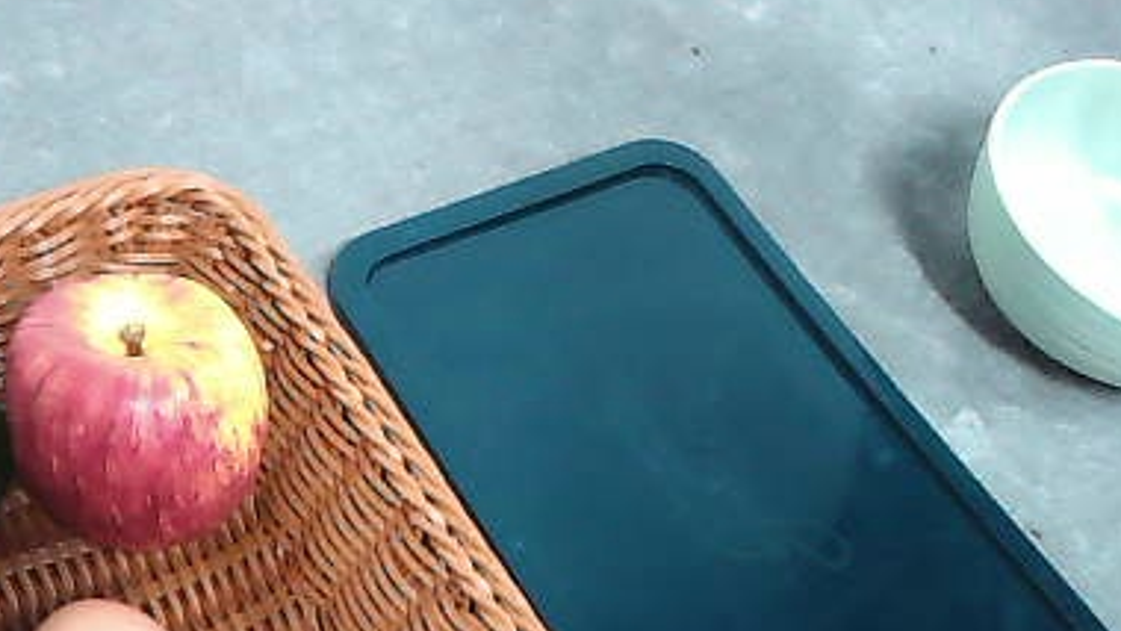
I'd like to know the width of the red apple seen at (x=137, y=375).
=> 6.7 centimeters
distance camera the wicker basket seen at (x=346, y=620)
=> 38.5 centimeters
